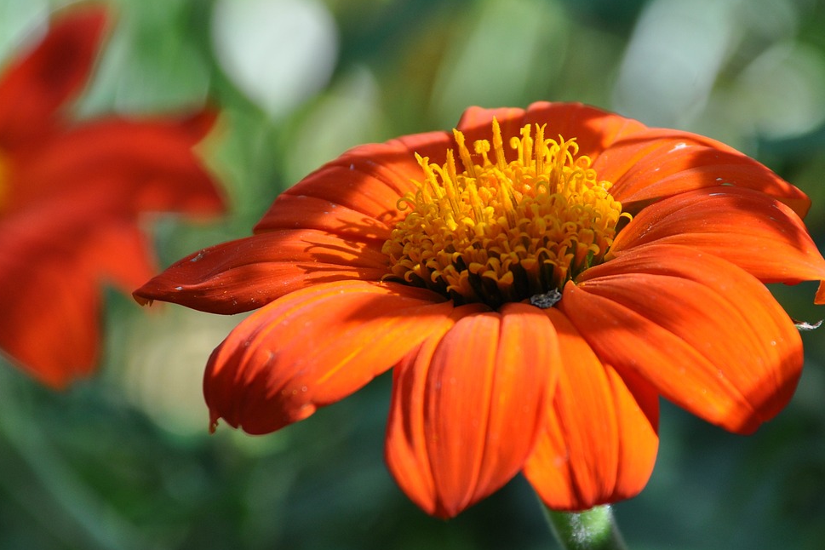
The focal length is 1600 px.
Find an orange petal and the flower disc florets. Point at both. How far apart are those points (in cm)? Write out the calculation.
Orange petal: pixel (262, 269), depth ≈ 15.9 cm
Flower disc florets: pixel (504, 221), depth ≈ 16.4 cm
Offset across the image ≈ 2.5 cm
Depth offset = 16.4 - 15.9 = 0.5 cm
Distance = √(offset across the image² + depth offset²) = √(2.5² + 0.5²) = 2.5 cm
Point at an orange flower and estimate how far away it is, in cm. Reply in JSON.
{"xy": [518, 299], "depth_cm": 16.2}
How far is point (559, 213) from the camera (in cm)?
16.4
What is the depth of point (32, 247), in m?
0.217
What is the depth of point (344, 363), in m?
0.144
